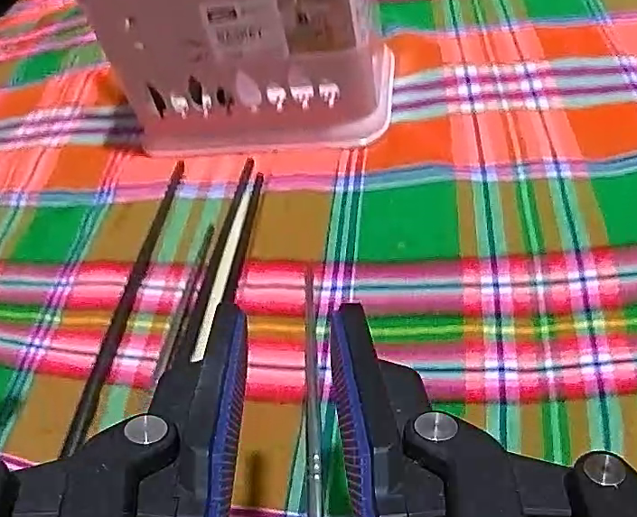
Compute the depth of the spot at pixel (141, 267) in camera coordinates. 25.6 cm
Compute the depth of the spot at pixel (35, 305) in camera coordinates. 25.5 cm
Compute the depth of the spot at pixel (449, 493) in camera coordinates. 7.2 cm
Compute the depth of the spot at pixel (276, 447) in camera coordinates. 19.1 cm
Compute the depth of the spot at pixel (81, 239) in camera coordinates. 27.9 cm
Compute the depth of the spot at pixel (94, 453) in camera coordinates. 7.2 cm
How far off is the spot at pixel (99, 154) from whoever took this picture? 32.1 cm
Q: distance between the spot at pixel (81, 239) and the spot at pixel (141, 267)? 4.9 cm
